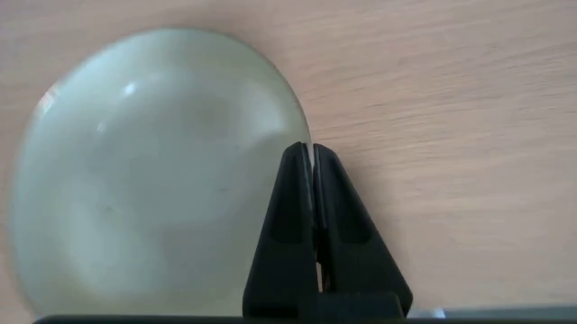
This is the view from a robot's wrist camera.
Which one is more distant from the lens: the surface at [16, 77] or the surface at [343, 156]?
The surface at [16, 77]
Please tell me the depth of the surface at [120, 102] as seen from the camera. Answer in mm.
About 165 mm
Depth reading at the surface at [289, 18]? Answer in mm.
About 178 mm
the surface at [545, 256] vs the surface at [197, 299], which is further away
The surface at [197, 299]
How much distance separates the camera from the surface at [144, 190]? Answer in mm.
About 161 mm
